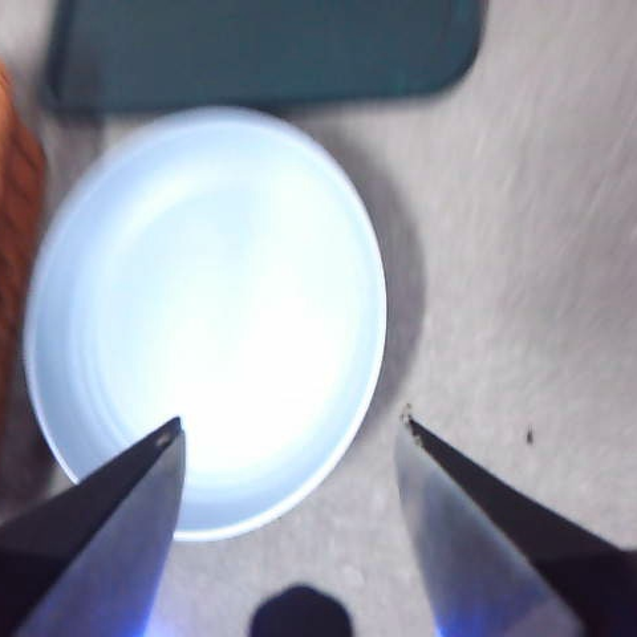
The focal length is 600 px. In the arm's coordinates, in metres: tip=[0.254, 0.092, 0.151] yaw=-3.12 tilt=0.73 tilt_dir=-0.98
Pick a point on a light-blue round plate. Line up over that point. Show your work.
Light-blue round plate: at (206, 313)
Going straight down, the gripper lands at: (442, 460)
Gap right in the image ≈ -0.117 m
Gap up in the image ≈ 0.073 m
Image right, in the arm's axes = (cos(yaw), sin(yaw)) = (cos(-3.12), sin(-3.12)) = (-1.000, -0.022)
Image up, in the arm's axes = (-sin(yaw), cos(yaw)) = (0.022, -1.000)
Move = gap right * image right + gap up * image up = -0.117 * (-1.000, -0.022) + 0.073 * (0.022, -1.000) = (0.119, -0.070) m
Goal = tip + move = (0.254, 0.092) + (0.119, -0.070) = (0.373, 0.022) m
Distance to move = sqrt(0.119^2 + (-0.070)^2) = 0.138 m
Lined up before the move (within 0.02 m)? 0.138 >= 0.02, so no
